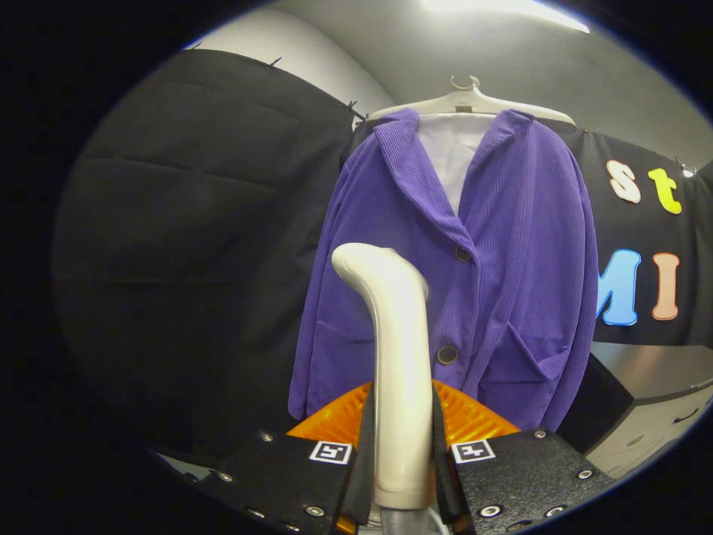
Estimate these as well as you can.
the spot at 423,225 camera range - 10.4 in.
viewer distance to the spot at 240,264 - 29.6 in.
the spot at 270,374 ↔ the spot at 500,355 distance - 34.3 in.
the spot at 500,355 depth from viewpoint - 7.7 in.
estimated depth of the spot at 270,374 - 32.2 in.
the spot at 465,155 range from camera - 10.9 in.
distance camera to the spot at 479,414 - 3.2 in.
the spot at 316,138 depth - 37.6 in.
